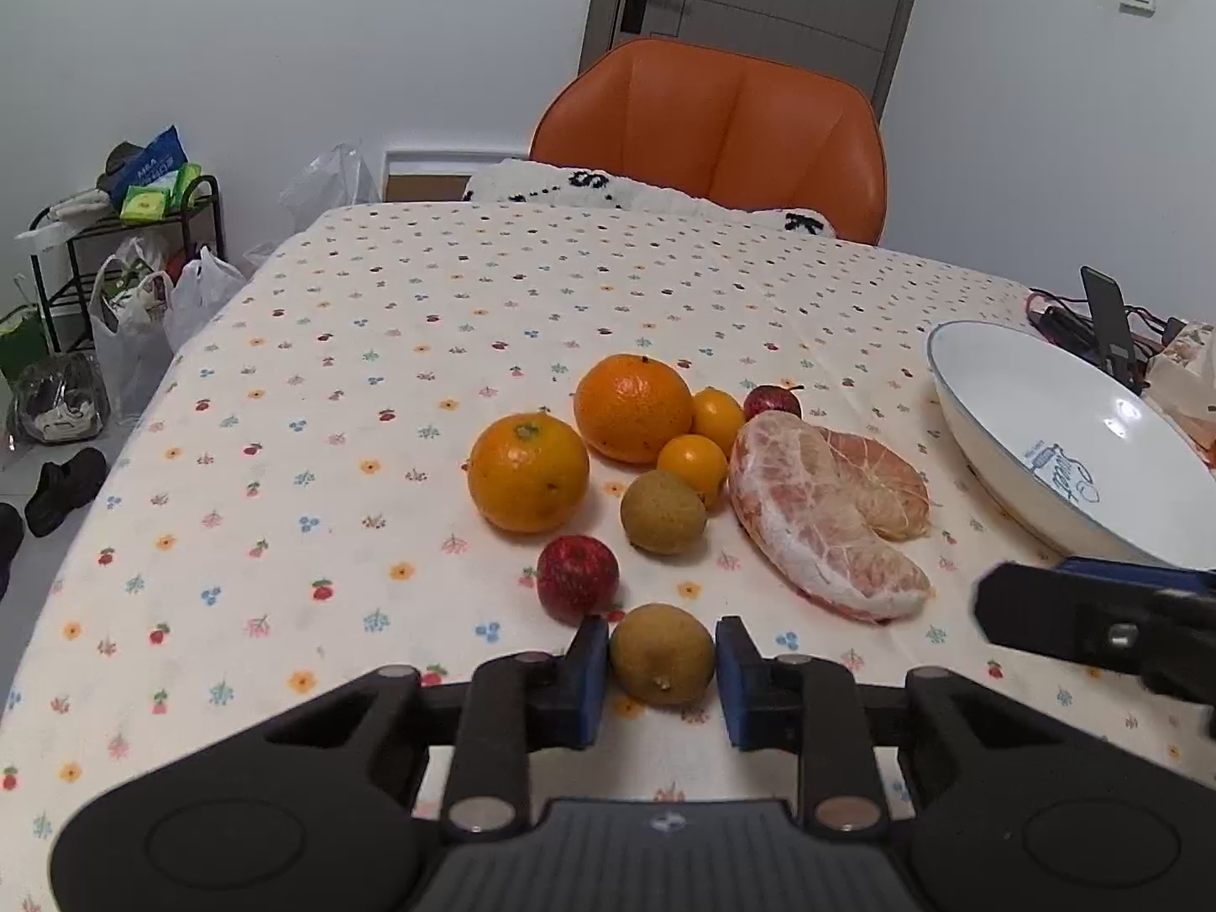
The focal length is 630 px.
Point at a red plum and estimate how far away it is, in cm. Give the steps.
Position in the image: (578, 578)
Endpoints: (536, 581), (619, 581)
Apparent span = 619 - 536 = 83 px
Actual span ≈ 2.3 cm
Depth = focal length · actual span / apparent span = 630 · 2.3 / 83 = 17.5 cm
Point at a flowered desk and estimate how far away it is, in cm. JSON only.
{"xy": [337, 359], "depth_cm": 25.4}
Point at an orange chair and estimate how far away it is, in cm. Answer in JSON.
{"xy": [715, 133], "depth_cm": 77.4}
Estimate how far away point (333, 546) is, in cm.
17.8
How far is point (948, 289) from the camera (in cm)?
51.1
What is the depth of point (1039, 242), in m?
1.09
